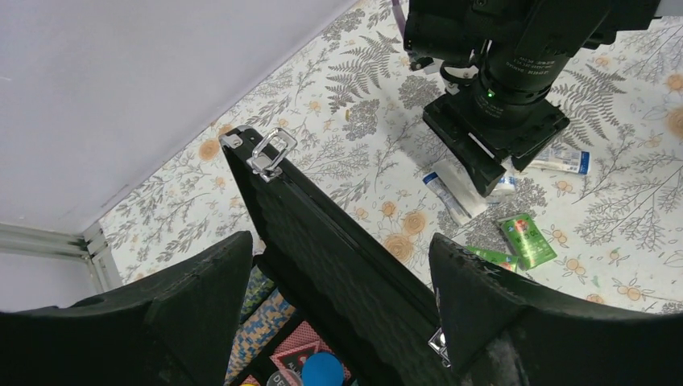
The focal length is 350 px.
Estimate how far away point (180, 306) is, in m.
0.083
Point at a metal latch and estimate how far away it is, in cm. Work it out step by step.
Location: (264, 165)
Edges: (257, 173), (288, 133)
Apparent size = √((288 − 257)² + (173 − 133)²) = 51 px
Physical size ≈ 3.8 cm
Depth = focal length × physical size / apparent size = 350 × 3.8 / 51 = 26.1 cm
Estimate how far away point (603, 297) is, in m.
0.369
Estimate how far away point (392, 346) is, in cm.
31.5
